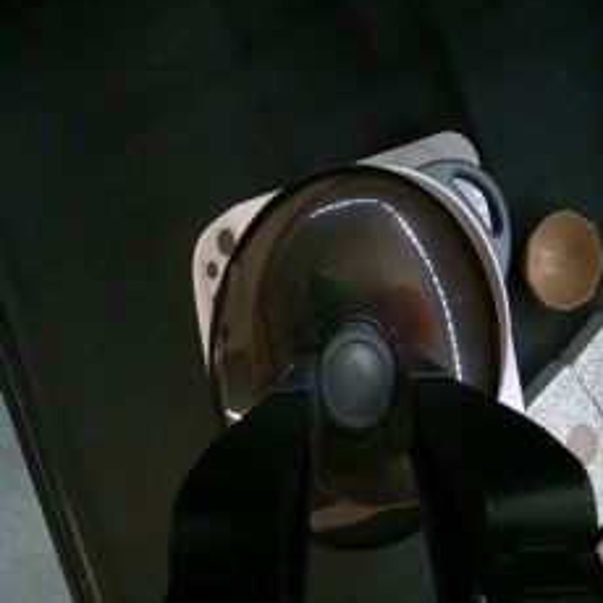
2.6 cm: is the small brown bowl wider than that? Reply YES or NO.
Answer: YES
